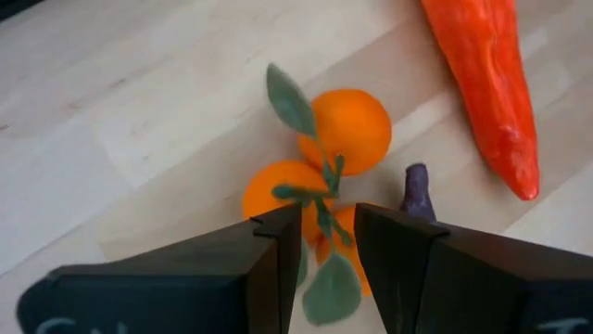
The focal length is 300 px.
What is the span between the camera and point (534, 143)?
0.544 ft

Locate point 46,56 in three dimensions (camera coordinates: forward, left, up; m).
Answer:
(0.139, 0.118, 0.053)

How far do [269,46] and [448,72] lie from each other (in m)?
0.108

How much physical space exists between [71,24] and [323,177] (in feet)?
0.459

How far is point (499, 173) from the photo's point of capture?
176 millimetres

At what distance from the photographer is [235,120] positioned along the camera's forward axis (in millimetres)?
155

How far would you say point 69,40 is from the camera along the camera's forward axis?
0.141 metres

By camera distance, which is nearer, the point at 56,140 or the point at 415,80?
the point at 56,140

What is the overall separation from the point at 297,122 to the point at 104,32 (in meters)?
0.106

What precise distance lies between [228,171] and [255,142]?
20 millimetres

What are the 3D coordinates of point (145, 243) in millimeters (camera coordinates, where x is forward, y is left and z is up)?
(145, 75, -36)

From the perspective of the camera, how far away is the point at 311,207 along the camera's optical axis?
0.126 meters

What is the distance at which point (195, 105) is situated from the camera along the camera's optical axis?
0.151m

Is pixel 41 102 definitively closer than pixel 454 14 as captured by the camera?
Yes

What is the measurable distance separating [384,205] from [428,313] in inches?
4.32

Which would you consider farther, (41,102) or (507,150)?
(507,150)

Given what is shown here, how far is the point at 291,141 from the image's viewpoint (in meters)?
0.160

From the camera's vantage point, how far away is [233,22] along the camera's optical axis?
0.156 metres

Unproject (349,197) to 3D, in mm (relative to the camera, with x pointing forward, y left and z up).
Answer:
(165, -28, -16)

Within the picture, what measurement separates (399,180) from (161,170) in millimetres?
128

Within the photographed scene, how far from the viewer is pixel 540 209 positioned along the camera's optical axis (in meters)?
0.189
